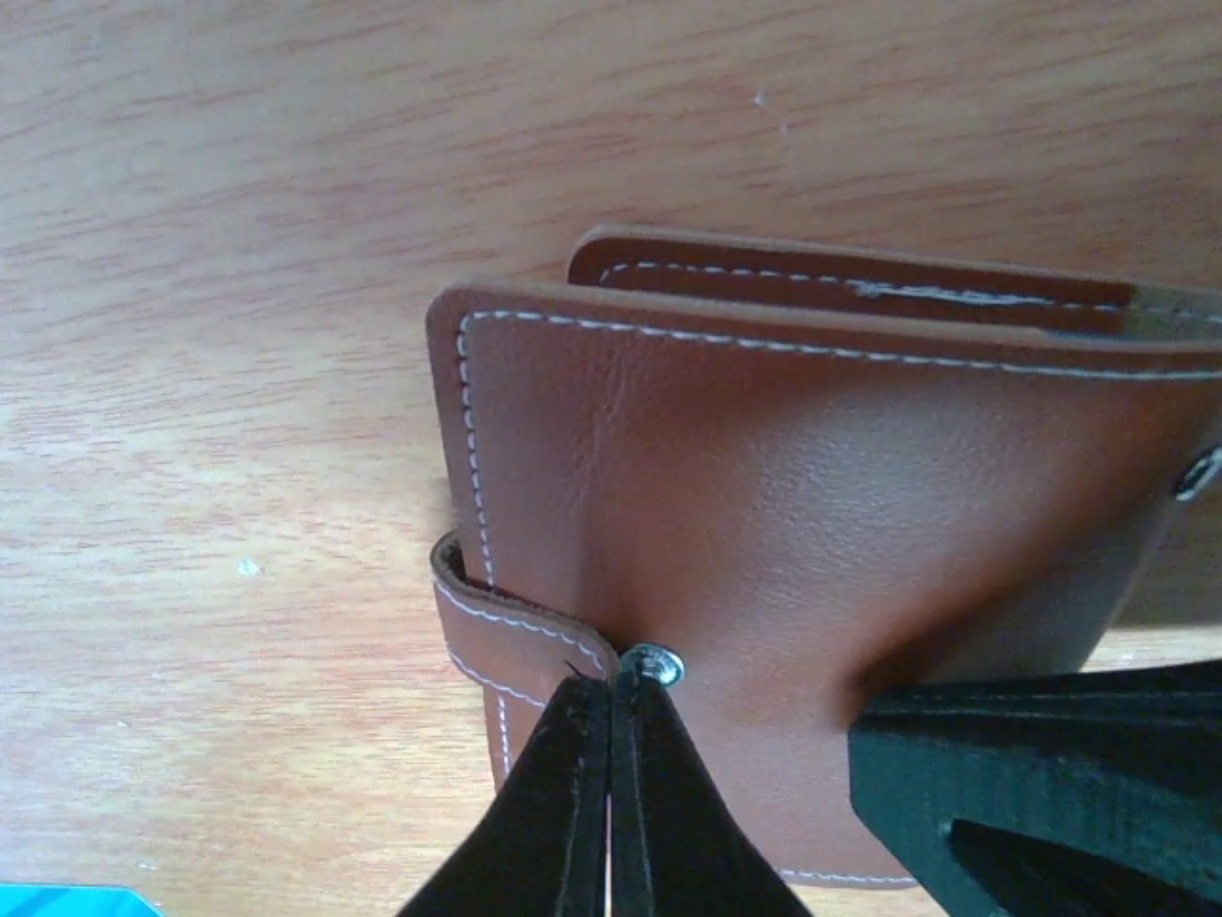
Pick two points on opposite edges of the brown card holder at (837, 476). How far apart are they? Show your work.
Actual size ≈ 8.4 cm
Opposite edges: (458, 522), (1122, 600)
Size in the image = √((1122 - 458)² + (600 - 522)²) = 669 px
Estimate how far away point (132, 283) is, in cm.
9.2
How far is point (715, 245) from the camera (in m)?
0.08
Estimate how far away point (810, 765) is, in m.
0.12
